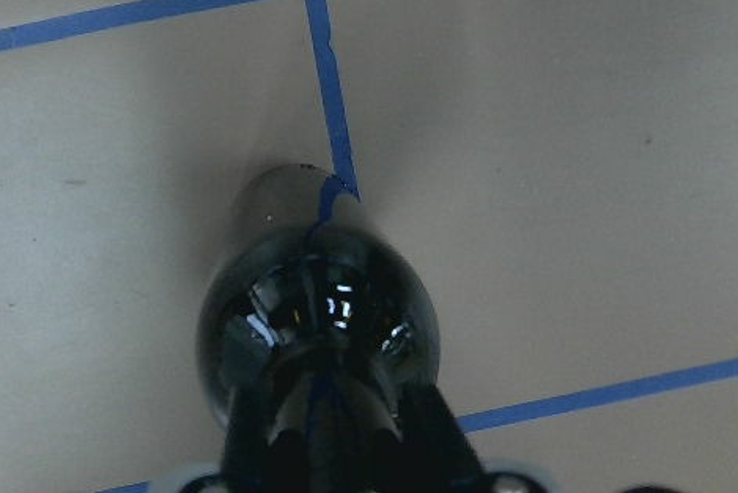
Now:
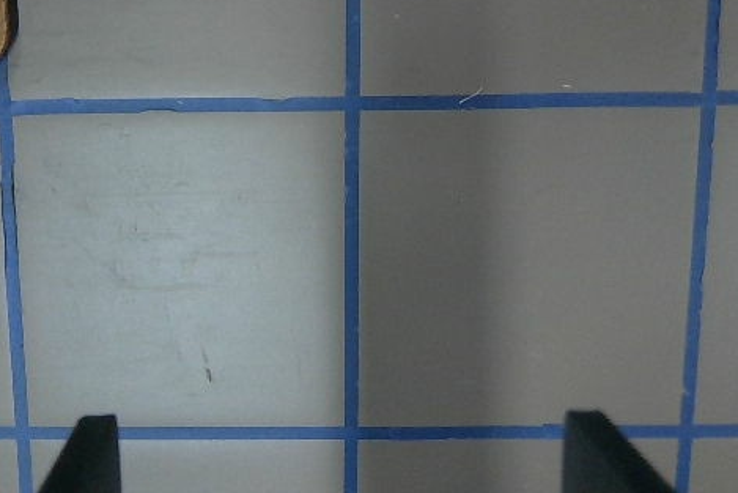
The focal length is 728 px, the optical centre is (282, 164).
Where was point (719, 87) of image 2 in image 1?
out of view
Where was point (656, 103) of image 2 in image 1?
out of view
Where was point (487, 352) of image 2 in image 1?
[94, 388]
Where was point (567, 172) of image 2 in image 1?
[139, 120]
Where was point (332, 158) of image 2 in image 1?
out of view
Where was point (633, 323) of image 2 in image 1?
hidden
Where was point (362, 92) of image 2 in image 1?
out of view
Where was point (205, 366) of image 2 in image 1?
out of view
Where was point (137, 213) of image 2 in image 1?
out of view
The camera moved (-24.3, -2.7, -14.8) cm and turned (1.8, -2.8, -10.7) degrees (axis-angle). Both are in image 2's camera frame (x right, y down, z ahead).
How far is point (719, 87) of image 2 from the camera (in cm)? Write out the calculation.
In image 1: out of view, so can't triangulate
Depth ≈ 49.0 cm
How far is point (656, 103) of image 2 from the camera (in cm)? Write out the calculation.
In image 1: out of view, so can't triangulate
Depth ≈ 49.2 cm
